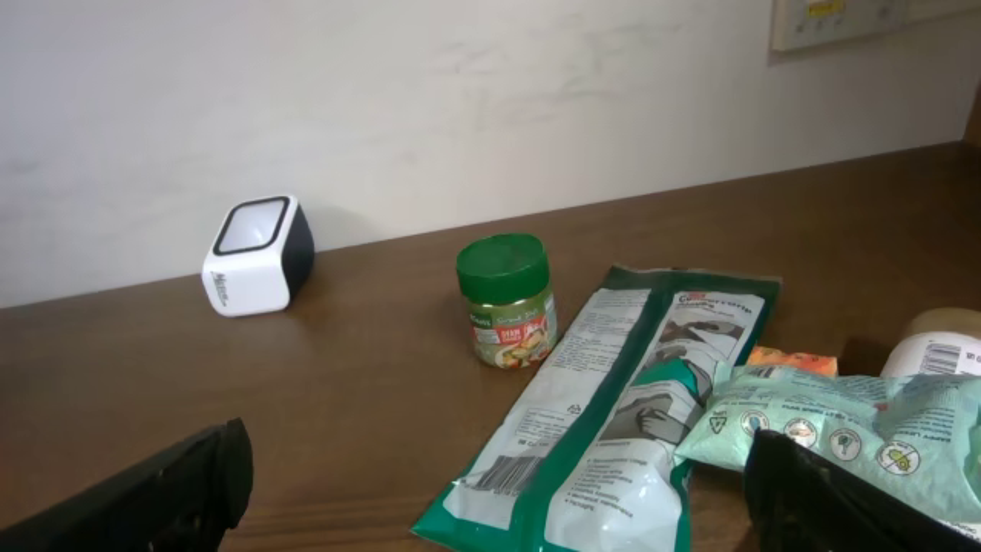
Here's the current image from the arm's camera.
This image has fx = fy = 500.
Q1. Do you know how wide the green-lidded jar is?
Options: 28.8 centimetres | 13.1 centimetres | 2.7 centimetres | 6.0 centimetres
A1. 6.0 centimetres

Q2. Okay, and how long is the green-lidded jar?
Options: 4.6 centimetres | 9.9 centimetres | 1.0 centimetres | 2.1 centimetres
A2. 9.9 centimetres

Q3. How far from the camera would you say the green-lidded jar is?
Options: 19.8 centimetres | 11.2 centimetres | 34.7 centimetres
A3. 34.7 centimetres

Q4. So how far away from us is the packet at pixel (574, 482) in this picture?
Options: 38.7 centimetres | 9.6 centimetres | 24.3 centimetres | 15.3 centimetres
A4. 24.3 centimetres

